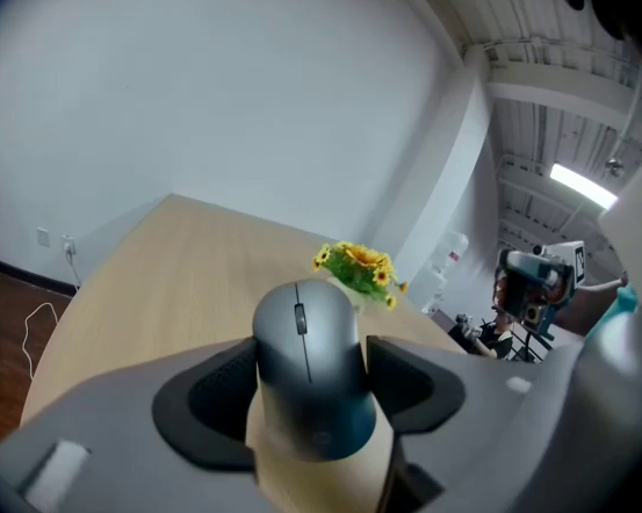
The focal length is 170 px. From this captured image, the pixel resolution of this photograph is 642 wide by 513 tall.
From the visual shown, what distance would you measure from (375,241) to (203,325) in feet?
4.244

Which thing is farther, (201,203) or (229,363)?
(201,203)

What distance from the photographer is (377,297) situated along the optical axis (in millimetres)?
378

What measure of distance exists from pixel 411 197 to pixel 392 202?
14.5 centimetres

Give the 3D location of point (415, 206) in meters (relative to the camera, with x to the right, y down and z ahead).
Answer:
(0.659, -0.349, 1.136)

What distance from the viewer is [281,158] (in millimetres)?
755

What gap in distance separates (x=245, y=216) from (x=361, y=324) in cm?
67.0

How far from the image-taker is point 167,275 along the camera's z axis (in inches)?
9.69

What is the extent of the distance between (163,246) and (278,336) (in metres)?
0.383

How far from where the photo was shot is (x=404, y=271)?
1.355 metres

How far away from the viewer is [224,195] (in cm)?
71.5

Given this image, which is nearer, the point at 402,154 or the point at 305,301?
the point at 305,301

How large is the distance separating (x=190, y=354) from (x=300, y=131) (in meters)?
0.926

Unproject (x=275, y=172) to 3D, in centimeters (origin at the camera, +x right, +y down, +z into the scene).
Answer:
(-21.3, -40.9, 77.7)

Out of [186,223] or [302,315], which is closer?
[302,315]

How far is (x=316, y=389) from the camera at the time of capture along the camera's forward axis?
8.8cm

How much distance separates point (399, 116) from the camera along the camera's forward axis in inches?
36.15

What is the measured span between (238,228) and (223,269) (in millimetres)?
294

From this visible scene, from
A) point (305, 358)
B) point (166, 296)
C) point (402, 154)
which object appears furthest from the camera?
point (402, 154)

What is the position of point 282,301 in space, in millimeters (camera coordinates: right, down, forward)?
(-24, 28, 107)

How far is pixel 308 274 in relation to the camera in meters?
0.536

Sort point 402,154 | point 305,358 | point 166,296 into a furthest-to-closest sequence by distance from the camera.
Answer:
point 402,154 > point 166,296 > point 305,358

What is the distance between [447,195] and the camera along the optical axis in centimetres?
115.6
